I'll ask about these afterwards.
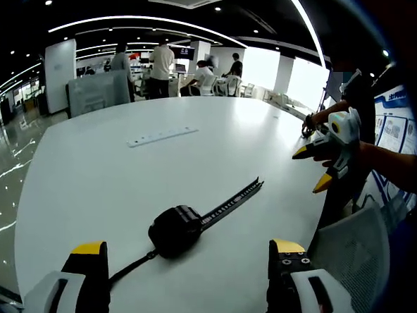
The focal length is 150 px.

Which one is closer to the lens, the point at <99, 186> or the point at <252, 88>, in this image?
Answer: It looks like the point at <99, 186> is nearer.
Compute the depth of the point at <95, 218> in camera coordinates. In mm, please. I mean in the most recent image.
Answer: Looks like 222 mm.
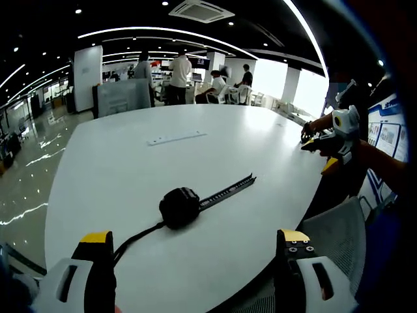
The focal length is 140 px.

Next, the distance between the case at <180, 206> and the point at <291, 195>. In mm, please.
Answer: I'd say 361 mm.
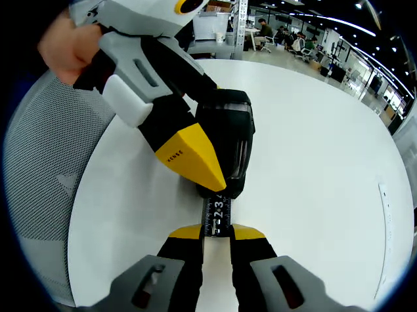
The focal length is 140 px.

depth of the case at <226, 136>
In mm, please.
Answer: Close to 92 mm.
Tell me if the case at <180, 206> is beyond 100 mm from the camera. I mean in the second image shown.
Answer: yes
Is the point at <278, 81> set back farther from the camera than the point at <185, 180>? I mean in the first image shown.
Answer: yes
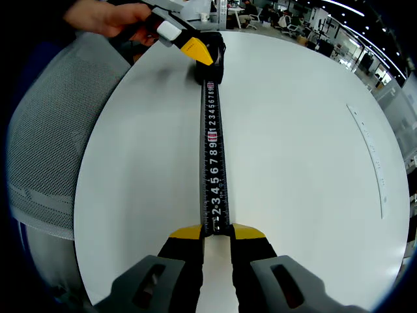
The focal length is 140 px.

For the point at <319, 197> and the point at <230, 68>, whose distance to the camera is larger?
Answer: The point at <230, 68> lies farther out.
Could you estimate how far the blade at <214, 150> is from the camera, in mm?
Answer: 138 mm, roughly.
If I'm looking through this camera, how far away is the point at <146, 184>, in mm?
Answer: Somewhere near 143 mm.
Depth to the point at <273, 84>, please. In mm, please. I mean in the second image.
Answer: That's 3995 mm.
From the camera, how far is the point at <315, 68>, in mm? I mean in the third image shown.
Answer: Around 2633 mm.
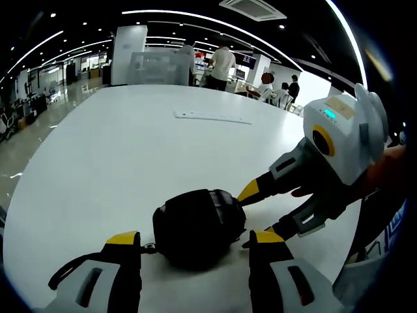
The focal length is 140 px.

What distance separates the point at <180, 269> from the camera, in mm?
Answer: Depth: 118 mm.
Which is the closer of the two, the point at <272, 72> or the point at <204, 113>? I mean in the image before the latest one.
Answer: The point at <204, 113> is in front.
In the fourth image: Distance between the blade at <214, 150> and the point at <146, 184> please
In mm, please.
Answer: They're about 87 mm apart.
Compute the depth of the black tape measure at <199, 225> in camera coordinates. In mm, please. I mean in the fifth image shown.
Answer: It's roughly 85 mm from the lens.
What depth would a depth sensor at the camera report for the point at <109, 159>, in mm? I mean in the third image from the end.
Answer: Depth: 173 mm.
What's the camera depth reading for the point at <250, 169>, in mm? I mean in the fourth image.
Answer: 149 mm.
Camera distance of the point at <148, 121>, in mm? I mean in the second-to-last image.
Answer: Depth: 180 mm.
